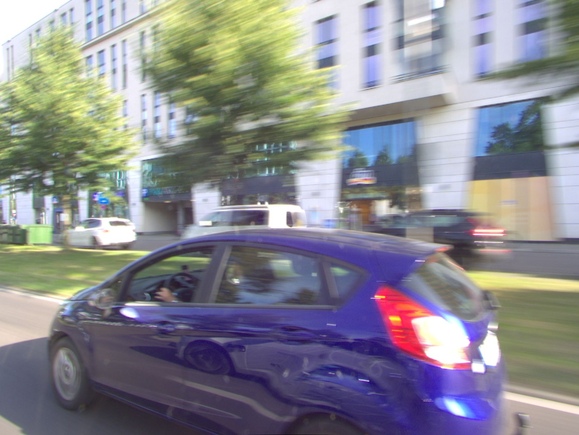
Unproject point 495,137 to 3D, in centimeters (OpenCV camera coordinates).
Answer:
(1069, -397, 1859)

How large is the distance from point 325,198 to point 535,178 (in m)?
11.4

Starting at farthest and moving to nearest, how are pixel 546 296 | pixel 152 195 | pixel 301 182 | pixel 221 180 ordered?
pixel 152 195 > pixel 301 182 > pixel 221 180 > pixel 546 296

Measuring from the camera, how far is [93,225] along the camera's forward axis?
1834cm

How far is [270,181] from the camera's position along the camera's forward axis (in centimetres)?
2617

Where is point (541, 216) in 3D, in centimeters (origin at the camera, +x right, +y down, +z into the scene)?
(1238, -4, 1754)

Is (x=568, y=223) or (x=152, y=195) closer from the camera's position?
(x=568, y=223)

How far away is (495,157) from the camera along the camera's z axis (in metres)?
18.6

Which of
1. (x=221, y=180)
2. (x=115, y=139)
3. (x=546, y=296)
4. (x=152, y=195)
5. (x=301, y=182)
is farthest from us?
(x=152, y=195)

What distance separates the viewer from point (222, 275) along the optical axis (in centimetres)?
326

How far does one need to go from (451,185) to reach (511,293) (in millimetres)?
14342

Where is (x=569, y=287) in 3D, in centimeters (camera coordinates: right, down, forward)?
(536, 129, 680)

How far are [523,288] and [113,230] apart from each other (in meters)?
17.5

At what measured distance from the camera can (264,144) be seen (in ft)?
35.3

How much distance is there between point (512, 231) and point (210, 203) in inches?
832

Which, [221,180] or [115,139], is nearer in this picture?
[221,180]

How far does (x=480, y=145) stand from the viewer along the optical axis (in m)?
19.0

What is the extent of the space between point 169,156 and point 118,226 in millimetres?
9529

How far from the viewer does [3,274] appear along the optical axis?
10.3m

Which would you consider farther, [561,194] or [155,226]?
[155,226]

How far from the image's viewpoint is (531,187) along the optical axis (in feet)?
58.2

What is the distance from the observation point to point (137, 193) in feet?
113

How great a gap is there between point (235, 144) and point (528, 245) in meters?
15.1
